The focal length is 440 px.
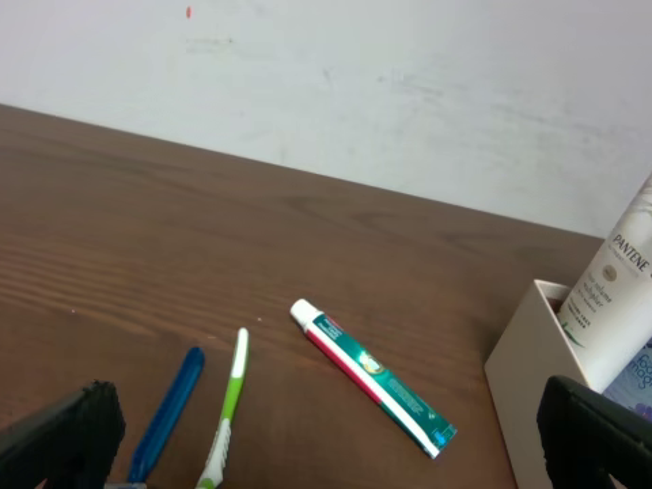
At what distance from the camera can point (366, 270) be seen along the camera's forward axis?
0.441 meters

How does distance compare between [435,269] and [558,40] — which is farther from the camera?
[558,40]

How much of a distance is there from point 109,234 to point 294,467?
0.272 m

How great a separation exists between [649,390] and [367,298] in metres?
0.213

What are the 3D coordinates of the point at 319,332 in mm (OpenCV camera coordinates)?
(-5, 65, 326)

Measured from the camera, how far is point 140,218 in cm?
43.3

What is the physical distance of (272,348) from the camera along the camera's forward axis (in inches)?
12.88

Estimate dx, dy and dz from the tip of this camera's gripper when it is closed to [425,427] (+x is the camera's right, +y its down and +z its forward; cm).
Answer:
(6.7, 8.4, 19.0)

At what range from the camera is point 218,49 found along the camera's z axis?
21.12 inches

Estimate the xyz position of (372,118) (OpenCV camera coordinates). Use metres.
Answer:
(0.060, -0.162, 0.569)

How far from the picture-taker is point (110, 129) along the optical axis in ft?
1.957

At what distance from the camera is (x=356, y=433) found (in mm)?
282

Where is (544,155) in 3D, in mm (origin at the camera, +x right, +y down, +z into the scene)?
(285, -117, 580)

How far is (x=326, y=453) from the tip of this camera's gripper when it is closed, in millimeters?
194

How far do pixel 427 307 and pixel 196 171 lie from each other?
32.4 centimetres

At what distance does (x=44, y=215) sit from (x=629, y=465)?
1.516 feet

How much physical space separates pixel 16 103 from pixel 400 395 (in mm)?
627

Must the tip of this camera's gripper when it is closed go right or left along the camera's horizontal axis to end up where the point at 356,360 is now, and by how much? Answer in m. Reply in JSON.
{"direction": "right", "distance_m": 0.024}

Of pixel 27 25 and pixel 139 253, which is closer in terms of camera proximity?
pixel 139 253

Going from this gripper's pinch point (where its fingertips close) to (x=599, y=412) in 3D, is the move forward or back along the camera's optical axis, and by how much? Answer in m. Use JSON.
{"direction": "back", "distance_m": 0.024}

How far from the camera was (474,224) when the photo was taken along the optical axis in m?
0.586

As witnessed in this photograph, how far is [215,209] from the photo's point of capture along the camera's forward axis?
1.563 feet

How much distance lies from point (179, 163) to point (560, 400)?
0.541 meters

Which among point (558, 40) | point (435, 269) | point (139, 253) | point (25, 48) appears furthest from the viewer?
point (25, 48)

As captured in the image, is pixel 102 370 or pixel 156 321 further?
pixel 156 321

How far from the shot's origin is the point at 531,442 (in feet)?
0.275

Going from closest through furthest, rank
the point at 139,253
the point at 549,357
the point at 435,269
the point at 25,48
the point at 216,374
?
1. the point at 549,357
2. the point at 216,374
3. the point at 139,253
4. the point at 435,269
5. the point at 25,48
